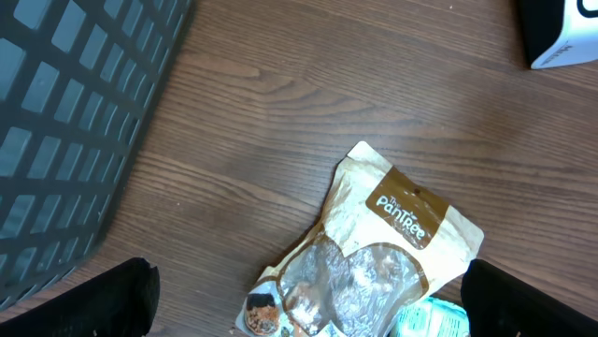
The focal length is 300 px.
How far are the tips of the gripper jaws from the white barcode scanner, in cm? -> ~36.9 centimetres
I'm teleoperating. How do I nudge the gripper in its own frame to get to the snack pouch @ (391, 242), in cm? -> 8.6 centimetres right / 11.6 centimetres down / 15.6 centimetres forward
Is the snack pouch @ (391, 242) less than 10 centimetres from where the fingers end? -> no
